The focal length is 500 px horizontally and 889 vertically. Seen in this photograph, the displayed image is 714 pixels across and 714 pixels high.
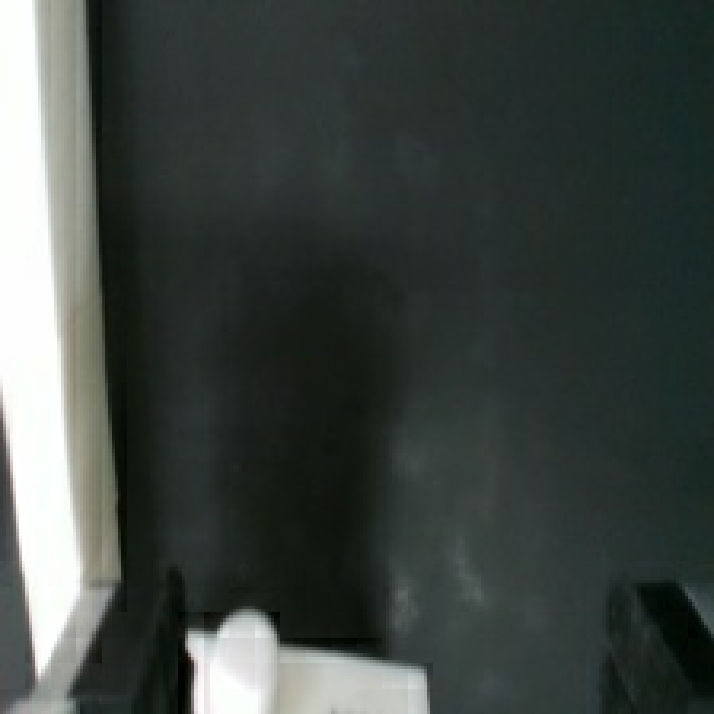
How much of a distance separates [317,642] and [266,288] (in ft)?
0.31

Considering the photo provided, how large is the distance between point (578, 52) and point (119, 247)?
0.576ft

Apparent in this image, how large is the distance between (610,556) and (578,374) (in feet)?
0.17

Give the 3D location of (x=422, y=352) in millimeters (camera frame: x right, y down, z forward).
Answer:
(24, 0, 203)

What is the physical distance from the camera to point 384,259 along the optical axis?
0.20 meters

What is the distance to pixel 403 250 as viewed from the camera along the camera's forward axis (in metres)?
0.20

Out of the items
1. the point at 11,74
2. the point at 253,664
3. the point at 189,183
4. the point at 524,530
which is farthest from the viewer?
the point at 524,530

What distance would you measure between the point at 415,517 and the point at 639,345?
98mm

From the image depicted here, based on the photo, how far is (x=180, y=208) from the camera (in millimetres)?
192

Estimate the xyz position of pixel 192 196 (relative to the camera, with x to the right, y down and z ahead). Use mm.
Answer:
(-64, -33, 191)

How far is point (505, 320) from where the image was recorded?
0.657ft

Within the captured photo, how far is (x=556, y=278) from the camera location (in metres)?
0.20

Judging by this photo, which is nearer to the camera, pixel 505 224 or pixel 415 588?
pixel 505 224

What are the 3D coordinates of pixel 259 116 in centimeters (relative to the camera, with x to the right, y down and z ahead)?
(-3.8, -4.9, 18.6)

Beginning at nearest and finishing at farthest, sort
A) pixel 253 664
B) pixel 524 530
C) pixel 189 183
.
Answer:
pixel 253 664, pixel 189 183, pixel 524 530

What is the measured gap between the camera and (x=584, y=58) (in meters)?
0.18

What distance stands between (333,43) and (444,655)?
15.6 cm

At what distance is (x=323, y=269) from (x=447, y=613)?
0.341ft

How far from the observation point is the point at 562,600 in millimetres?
225

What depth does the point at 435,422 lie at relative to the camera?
208 mm

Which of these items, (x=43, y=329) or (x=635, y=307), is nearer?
(x=43, y=329)

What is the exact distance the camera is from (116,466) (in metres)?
0.21

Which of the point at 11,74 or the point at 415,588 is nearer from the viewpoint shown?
the point at 11,74
